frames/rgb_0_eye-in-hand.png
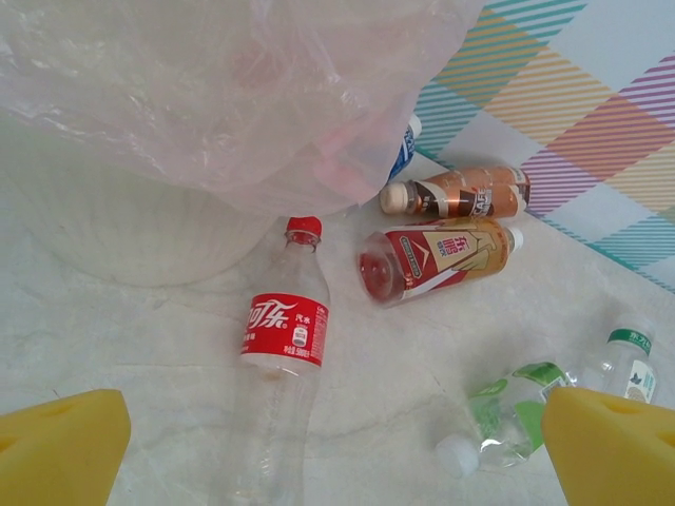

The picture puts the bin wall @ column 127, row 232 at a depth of 22.5 cm.
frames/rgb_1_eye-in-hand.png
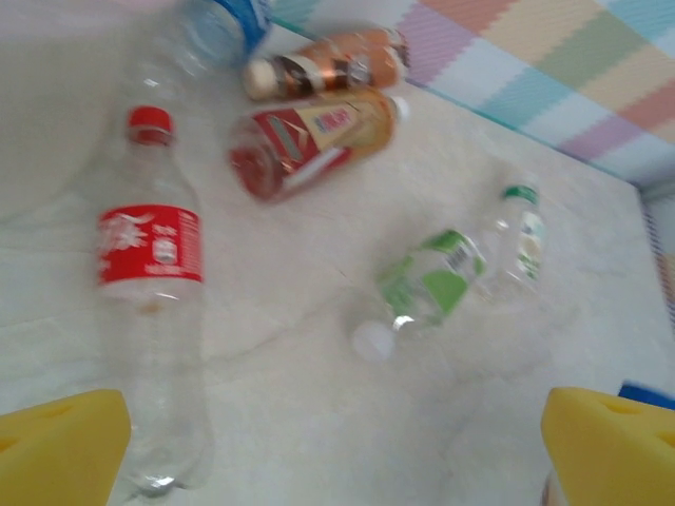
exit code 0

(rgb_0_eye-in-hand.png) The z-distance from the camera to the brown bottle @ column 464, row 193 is 43.1 cm.
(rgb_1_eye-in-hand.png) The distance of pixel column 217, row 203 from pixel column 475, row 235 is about 28.8 cm.
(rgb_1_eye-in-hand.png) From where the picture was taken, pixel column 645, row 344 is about 58.3 cm away.
